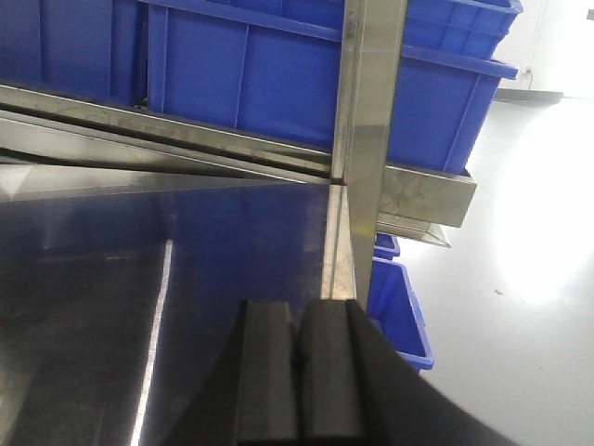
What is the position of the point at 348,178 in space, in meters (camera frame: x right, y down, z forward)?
(0.066, -0.038, 0.586)

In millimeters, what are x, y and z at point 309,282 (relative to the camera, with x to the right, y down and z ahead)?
(11, 61, 378)

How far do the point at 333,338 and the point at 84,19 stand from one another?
668mm

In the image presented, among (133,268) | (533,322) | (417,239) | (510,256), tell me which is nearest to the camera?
(133,268)

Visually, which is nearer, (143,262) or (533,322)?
(143,262)

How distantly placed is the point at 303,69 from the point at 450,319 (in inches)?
54.77

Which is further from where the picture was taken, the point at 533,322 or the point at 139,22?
the point at 533,322

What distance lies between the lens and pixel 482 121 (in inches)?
22.28

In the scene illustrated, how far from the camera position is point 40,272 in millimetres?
365

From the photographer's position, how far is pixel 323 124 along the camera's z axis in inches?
24.30

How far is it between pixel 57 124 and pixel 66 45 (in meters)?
0.10

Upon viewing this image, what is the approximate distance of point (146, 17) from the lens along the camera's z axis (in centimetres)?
60.6

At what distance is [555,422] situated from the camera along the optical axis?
137.5 centimetres

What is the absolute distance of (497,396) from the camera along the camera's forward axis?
4.658 feet

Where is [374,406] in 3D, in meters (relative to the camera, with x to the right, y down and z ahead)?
(0.013, 0.032, 0.075)

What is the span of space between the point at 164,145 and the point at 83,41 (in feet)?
0.54

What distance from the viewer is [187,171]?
1.935ft

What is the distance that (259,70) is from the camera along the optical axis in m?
0.58

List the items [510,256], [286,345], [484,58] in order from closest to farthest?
[286,345], [484,58], [510,256]

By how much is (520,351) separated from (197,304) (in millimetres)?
1571

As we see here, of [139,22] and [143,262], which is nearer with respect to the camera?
[143,262]

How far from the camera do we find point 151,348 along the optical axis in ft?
0.97

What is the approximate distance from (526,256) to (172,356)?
2.22m
